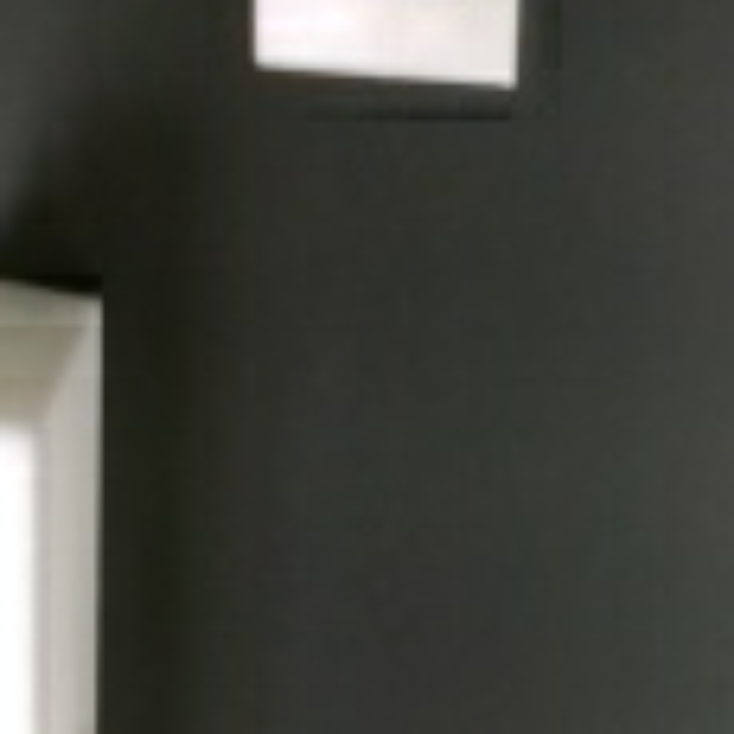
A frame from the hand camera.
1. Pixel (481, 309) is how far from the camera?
I'd estimate 6.6 inches.
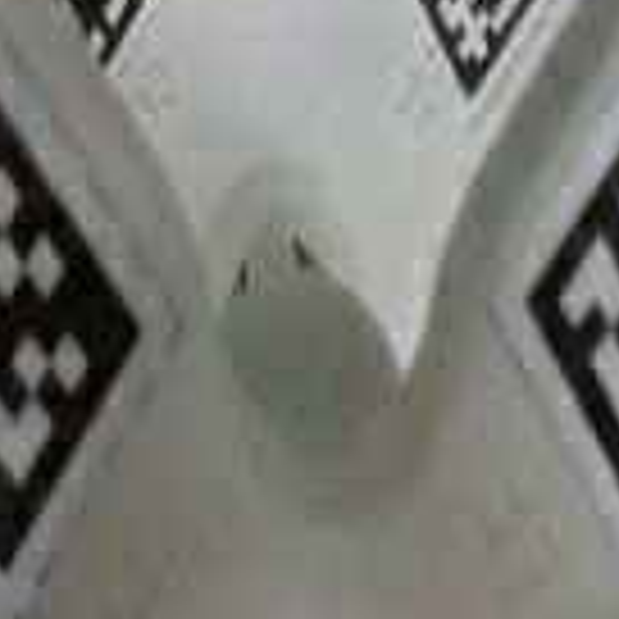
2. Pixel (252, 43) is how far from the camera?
I'd estimate 6.7 inches.
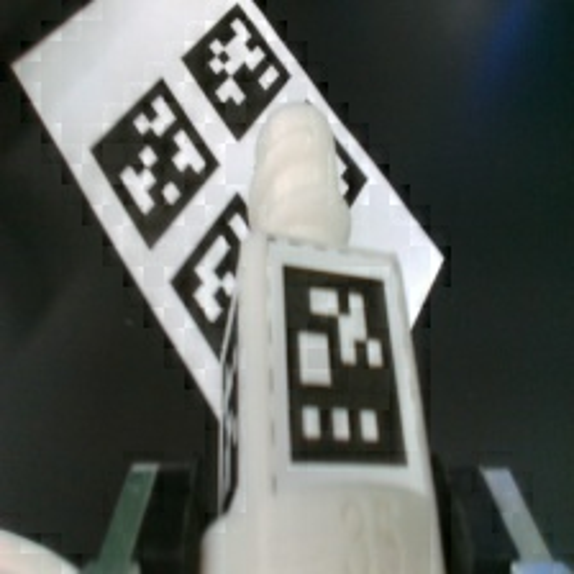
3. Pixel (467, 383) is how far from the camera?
I'd estimate 8.5 inches.
